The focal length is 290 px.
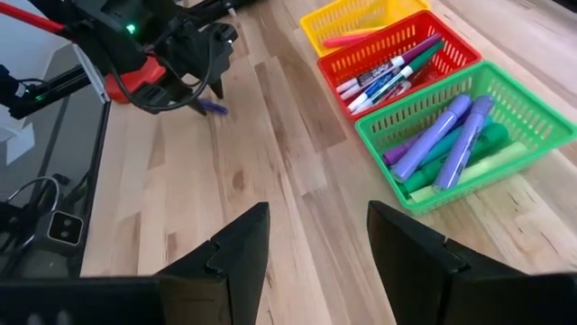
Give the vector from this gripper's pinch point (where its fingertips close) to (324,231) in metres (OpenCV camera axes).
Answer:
(0.023, 0.057, 0.209)

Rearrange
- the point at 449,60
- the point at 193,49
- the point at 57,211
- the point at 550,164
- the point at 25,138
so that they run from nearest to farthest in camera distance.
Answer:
the point at 550,164
the point at 449,60
the point at 193,49
the point at 57,211
the point at 25,138

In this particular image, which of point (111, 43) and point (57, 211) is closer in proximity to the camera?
point (111, 43)

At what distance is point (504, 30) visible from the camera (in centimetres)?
38.1

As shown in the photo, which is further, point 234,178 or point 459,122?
point 234,178

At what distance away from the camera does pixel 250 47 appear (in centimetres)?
54.9

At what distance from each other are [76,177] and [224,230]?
2308 mm

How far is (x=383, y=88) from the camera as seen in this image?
360 mm

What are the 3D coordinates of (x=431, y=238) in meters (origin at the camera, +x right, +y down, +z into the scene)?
(0.035, 0.019, 0.073)

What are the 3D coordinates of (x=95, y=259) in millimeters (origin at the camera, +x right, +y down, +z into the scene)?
(-275, 135, 400)

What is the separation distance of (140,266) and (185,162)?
0.507 ft

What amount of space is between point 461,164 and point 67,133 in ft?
9.01

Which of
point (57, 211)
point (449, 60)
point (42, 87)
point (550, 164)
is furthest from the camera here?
point (42, 87)

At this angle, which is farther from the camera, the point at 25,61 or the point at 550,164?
the point at 25,61

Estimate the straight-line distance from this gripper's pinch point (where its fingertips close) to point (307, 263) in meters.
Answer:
0.21

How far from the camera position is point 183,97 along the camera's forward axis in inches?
16.47

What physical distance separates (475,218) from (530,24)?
0.28m

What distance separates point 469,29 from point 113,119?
633 millimetres

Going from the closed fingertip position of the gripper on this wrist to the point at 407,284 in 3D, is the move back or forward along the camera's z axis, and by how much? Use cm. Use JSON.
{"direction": "back", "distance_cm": 3.3}

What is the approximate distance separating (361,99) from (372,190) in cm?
11.9

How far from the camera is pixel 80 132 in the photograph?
7.122ft

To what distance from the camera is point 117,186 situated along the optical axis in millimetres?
464

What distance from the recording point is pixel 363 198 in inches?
12.73

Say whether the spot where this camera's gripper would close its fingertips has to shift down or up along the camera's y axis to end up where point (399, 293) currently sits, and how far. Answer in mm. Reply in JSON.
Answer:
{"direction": "down", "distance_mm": 18}

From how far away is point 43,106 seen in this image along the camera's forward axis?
71.0cm

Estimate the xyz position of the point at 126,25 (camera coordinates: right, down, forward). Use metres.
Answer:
(-0.172, -0.140, 0.296)

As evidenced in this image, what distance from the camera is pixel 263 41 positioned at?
0.54 metres
